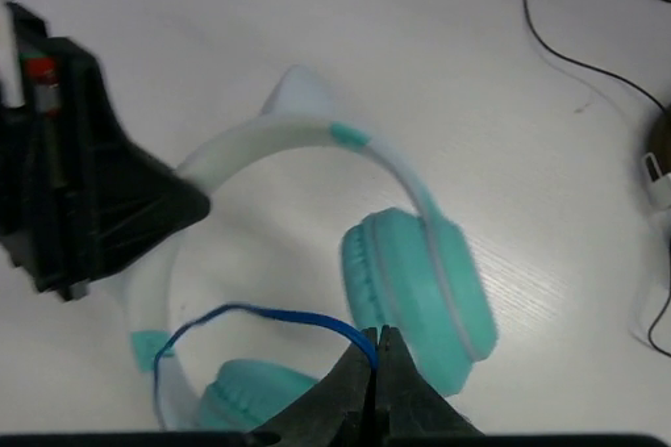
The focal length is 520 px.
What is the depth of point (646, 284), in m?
0.470
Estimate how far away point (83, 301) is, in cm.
38.1
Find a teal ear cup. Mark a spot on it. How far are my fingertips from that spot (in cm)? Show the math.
Where the fingertips would meet: at (380, 339), depth ≈ 14.9 cm
Teal ear cup: at (391, 284), depth ≈ 21.2 cm
Ahead = object depth − fingertip depth = 21.2 − 14.9 = 6.3 cm
Right of the fingertips ≈ 0.2 cm
Down from the fingertips ≈ -1.4 cm
Straight-line distance = √(ahead² + right² + down²) = √(6.3² + 0.2² + (-1.4)²) = 6.5 cm
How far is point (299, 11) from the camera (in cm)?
43.4
